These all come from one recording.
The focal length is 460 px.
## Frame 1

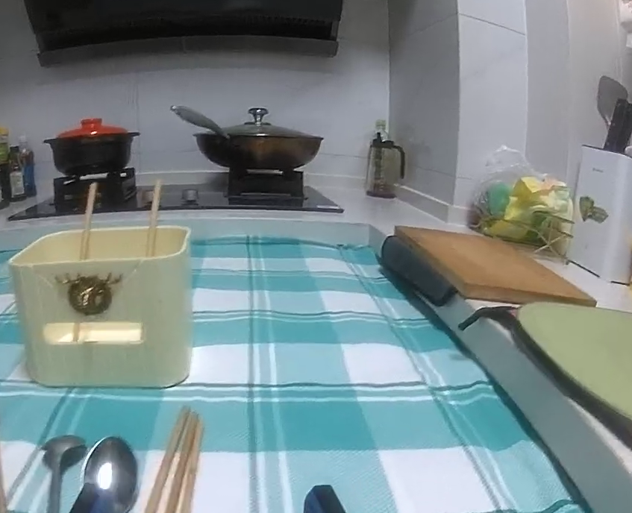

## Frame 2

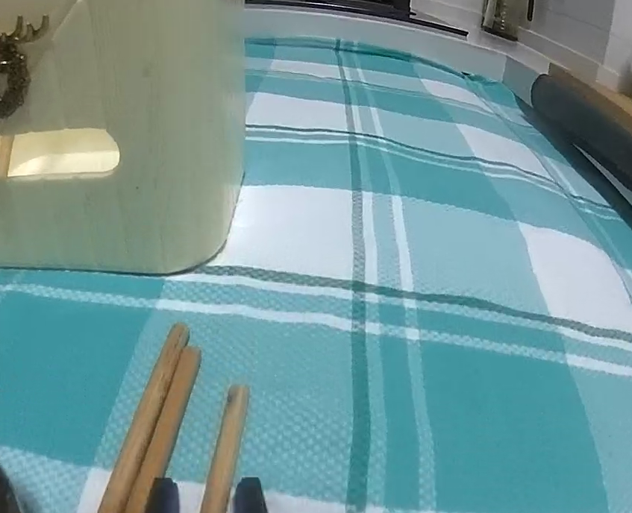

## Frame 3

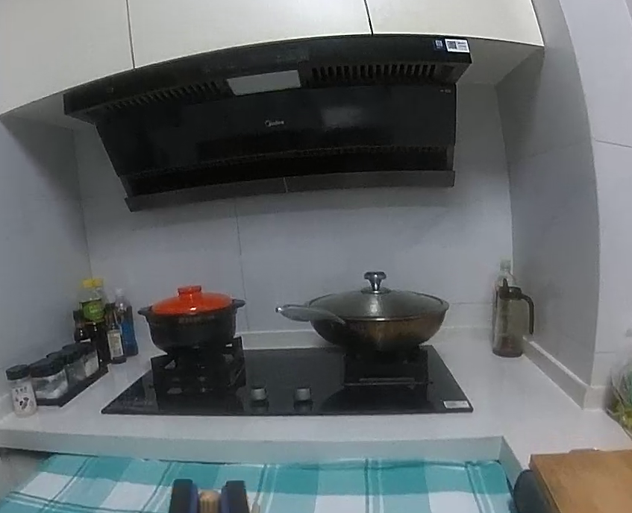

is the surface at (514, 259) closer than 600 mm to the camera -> no
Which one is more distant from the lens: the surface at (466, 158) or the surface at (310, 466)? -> surface at (466, 158)
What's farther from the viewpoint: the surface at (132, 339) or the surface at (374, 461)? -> surface at (132, 339)
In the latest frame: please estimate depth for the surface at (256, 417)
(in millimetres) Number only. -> 802
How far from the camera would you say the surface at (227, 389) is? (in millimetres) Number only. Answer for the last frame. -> 932
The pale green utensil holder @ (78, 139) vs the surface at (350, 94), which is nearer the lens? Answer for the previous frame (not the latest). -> pale green utensil holder @ (78, 139)
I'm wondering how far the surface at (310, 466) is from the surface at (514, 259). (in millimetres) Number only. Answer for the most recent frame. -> 843
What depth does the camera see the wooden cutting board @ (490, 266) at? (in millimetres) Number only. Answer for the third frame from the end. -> 606
